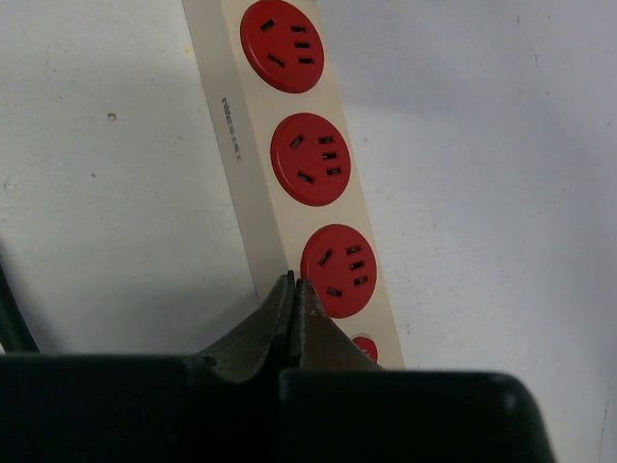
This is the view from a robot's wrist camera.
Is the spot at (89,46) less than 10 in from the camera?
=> yes
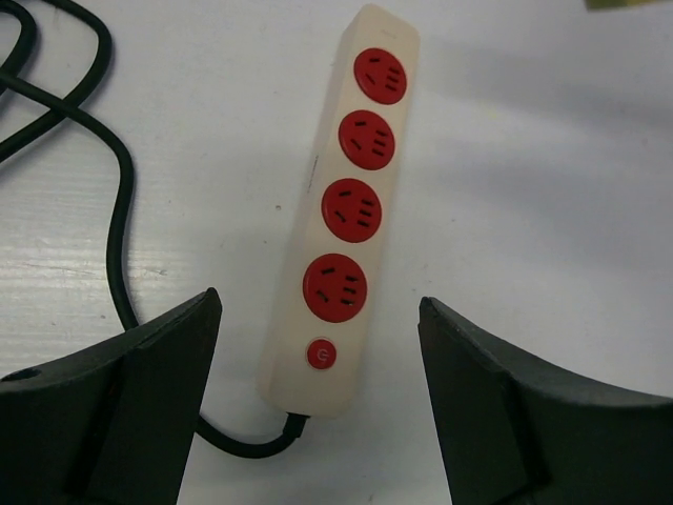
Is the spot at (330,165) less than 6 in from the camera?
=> no
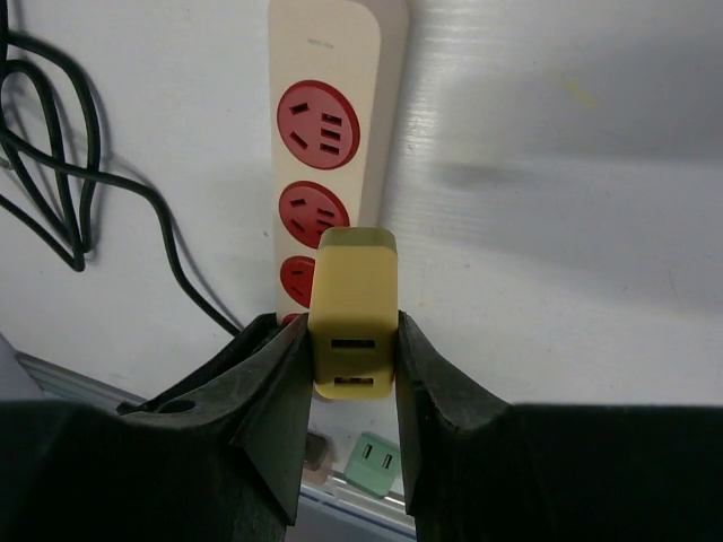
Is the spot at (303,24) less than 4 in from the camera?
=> no
